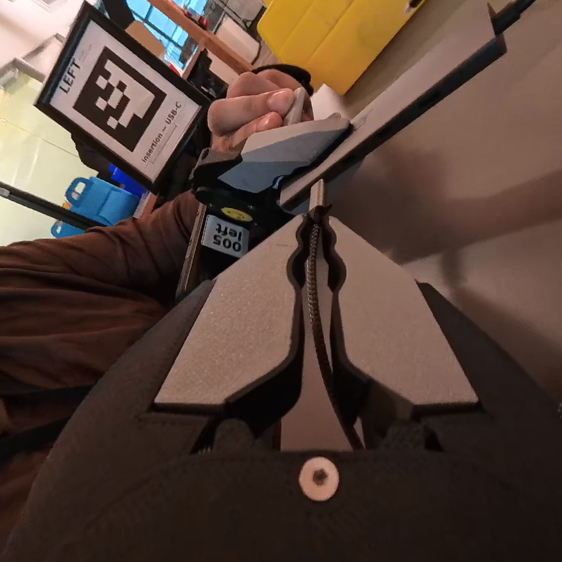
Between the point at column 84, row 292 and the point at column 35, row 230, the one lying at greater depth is the point at column 35, row 230.
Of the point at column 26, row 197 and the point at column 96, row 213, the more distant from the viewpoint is the point at column 96, row 213.
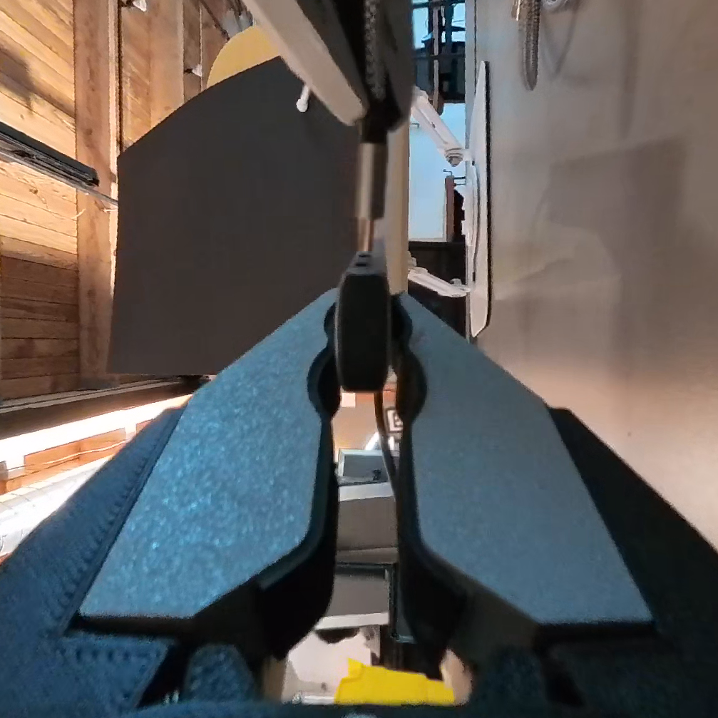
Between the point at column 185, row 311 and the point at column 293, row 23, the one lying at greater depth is the point at column 185, row 311.
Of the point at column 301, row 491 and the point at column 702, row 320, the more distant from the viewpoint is the point at column 702, row 320.
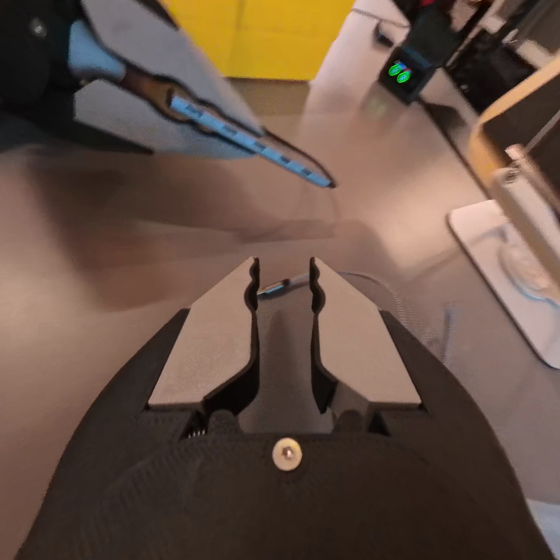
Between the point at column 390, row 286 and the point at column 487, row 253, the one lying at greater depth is the point at column 487, row 253.
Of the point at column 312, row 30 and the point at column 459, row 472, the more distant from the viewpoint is the point at column 312, row 30.
